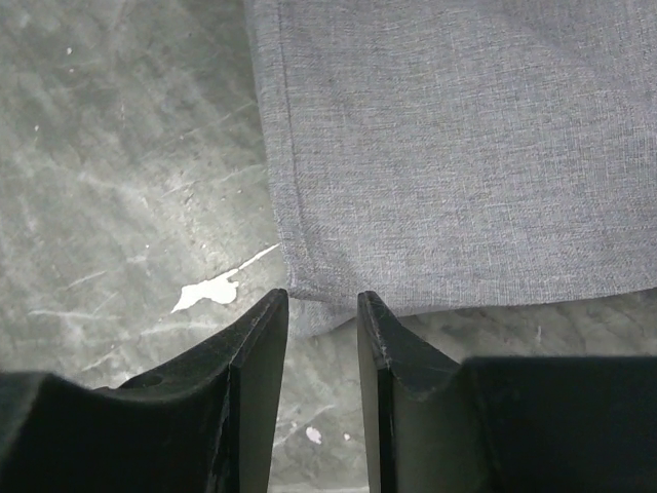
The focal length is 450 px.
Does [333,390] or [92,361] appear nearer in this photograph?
[333,390]

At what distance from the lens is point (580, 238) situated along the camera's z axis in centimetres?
17.3

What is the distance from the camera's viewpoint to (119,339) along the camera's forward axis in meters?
0.23

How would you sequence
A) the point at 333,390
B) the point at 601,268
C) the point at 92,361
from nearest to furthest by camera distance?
the point at 601,268 → the point at 333,390 → the point at 92,361

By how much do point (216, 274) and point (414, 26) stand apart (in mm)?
144

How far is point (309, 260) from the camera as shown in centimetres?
18.9

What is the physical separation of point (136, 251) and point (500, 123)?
0.595 ft

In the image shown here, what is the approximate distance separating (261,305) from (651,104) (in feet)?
0.58

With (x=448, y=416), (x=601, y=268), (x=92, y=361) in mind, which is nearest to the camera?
(x=448, y=416)

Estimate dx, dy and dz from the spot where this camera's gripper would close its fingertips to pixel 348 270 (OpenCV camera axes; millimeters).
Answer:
(10, -8, 37)

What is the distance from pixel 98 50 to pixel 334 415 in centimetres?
22.2

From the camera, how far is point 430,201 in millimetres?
182

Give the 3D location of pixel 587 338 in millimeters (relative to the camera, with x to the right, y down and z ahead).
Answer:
(110, 39, 185)

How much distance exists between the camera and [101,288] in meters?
0.23

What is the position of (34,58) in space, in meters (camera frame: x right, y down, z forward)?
(-0.160, -0.102, 0.243)

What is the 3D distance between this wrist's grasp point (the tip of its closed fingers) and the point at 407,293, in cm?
4.8

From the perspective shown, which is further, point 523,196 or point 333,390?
point 333,390

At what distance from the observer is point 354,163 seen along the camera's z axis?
187 mm

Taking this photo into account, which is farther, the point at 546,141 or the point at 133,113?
the point at 133,113

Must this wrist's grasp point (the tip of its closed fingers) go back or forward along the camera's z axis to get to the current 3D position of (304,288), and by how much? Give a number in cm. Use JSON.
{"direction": "forward", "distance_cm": 4.0}

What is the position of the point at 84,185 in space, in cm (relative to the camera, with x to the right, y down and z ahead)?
(-12.7, -3.2, 23.3)

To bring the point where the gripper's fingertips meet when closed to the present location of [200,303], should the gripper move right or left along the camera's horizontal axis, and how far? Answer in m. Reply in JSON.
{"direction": "left", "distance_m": 0.060}

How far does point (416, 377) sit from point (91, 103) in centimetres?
23.4

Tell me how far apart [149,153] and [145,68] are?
45mm

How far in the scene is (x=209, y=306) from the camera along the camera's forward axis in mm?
217

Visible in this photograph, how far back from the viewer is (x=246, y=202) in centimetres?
21.6

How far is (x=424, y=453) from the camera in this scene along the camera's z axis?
51 mm
